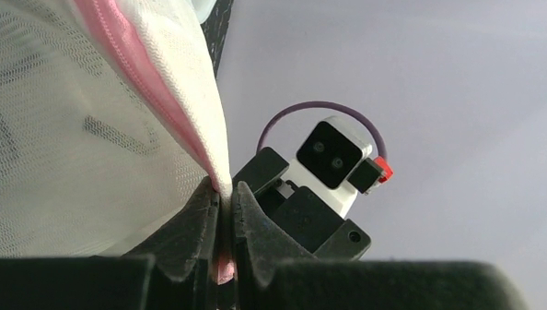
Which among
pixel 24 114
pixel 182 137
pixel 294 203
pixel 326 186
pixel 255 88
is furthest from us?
pixel 255 88

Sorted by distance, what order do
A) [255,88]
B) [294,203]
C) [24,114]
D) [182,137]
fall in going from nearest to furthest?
[182,137]
[24,114]
[294,203]
[255,88]

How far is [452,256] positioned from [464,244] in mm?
30

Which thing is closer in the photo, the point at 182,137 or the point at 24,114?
the point at 182,137

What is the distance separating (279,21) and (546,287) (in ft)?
2.278

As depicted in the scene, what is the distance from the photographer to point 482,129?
0.764 metres

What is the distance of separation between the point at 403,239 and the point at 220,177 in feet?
2.373

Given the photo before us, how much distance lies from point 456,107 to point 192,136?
2.471ft

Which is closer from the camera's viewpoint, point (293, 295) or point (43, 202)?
point (293, 295)

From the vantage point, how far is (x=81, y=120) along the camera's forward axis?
176 millimetres

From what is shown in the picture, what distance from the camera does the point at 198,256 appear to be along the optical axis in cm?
7.8

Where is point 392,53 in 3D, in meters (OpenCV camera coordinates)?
(0.232, -0.199, 0.804)

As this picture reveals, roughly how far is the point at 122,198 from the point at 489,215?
73.9cm

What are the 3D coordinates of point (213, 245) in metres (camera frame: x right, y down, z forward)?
(-0.014, 0.021, 0.092)

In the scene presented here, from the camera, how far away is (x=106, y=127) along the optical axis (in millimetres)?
177

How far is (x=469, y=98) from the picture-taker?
77.2 centimetres

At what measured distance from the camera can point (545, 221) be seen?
0.739 m

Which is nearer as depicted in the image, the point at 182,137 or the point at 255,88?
the point at 182,137

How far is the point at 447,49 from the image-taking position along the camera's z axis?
78.4cm

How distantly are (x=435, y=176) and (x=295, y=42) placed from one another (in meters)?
0.381

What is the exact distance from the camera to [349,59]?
0.819 m

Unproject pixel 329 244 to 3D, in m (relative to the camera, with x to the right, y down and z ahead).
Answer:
(0.035, 0.056, 0.261)

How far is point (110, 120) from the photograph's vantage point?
0.177m
